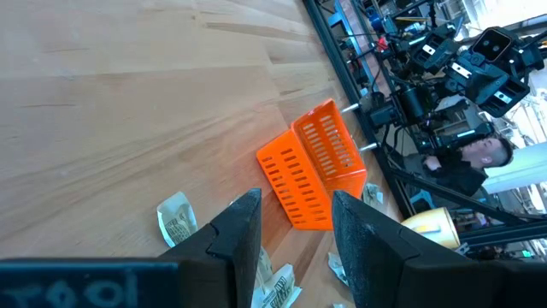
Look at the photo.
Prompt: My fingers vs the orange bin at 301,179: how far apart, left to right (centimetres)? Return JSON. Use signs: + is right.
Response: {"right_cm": 1.3}

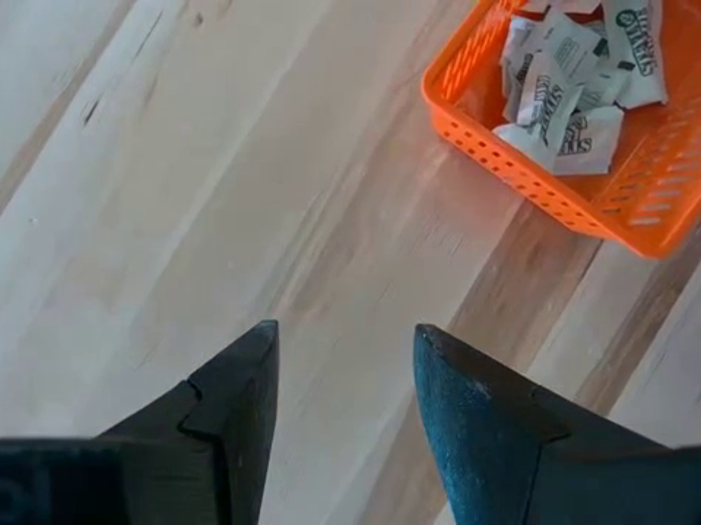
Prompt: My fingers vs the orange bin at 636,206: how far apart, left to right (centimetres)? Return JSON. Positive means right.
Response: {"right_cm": 13.2}

